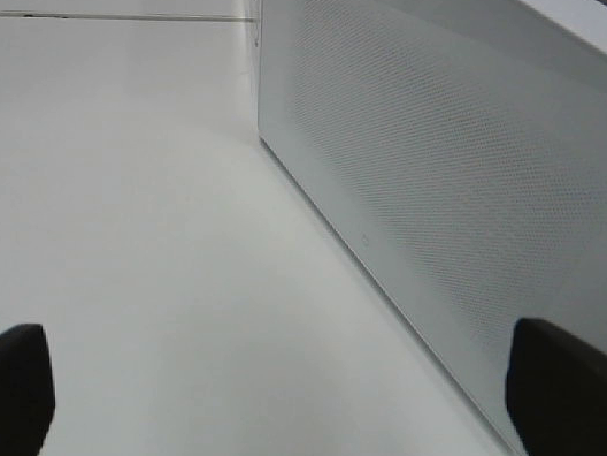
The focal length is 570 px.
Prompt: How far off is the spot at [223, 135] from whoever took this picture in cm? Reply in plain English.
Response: The distance from the camera to the spot at [223, 135] comes out to 55.0 cm.

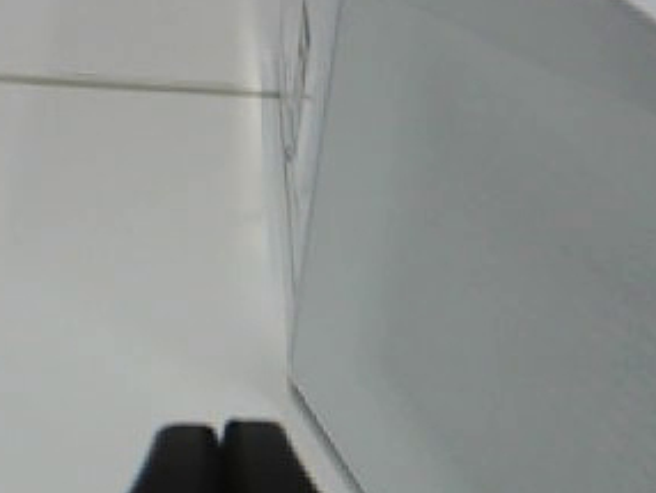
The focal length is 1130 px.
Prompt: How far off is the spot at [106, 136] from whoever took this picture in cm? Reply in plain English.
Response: The distance from the camera to the spot at [106, 136] comes out to 61.7 cm.

